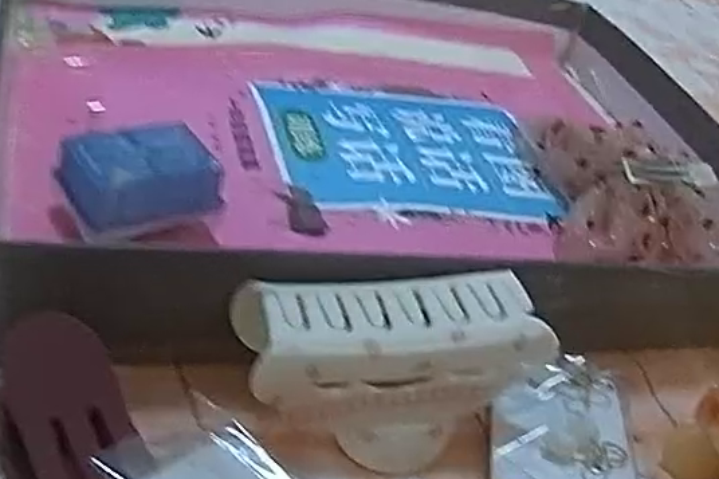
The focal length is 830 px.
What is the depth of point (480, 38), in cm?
41.2
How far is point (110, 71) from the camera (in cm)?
31.0
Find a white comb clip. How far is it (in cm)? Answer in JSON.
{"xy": [380, 364], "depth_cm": 18.4}
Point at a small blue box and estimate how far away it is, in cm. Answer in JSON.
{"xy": [128, 183], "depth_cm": 22.1}
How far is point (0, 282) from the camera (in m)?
0.18
